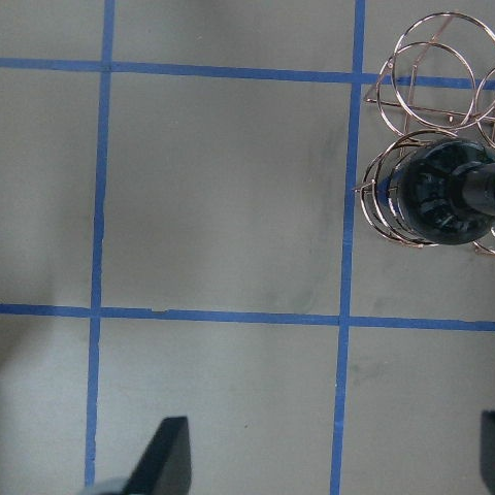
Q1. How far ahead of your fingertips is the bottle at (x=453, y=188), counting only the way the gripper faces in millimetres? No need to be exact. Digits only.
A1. 128

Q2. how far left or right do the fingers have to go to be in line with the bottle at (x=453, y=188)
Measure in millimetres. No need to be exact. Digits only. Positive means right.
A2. 80

